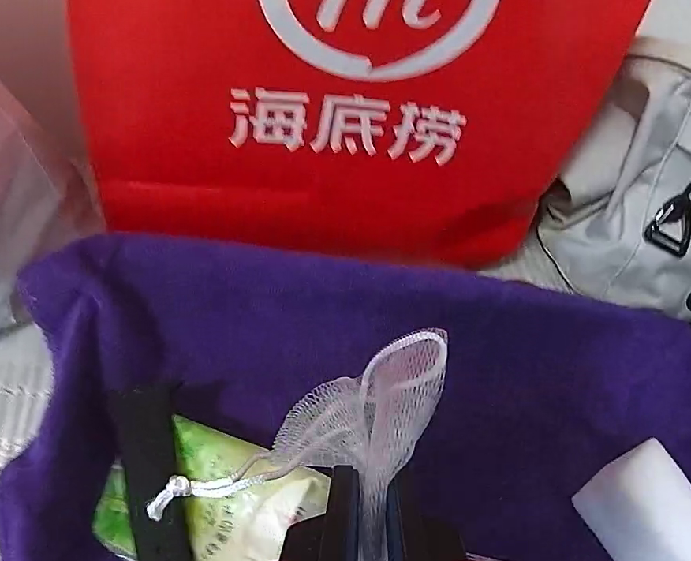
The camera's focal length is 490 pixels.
Query: Tell me how far into the scene pixel (270, 119) sits, measured from the camera. Reply in plain English.
Result: Pixel (270, 119) appears at a camera distance of 18.8 cm.
Query: What is the distance between the camera and pixel (411, 528)? Reply in plain English.
Result: The z-distance from the camera to pixel (411, 528) is 8.2 cm.
Query: Distance, pixel (179, 199) to pixel (176, 507)? Reply in plain English.
Result: The vector from pixel (179, 199) to pixel (176, 507) has a length of 13.5 cm.
Query: please estimate depth for pixel (134, 491)
Reply in plain English.
Result: Relative to the camera, pixel (134, 491) sits at a depth of 14.2 cm.
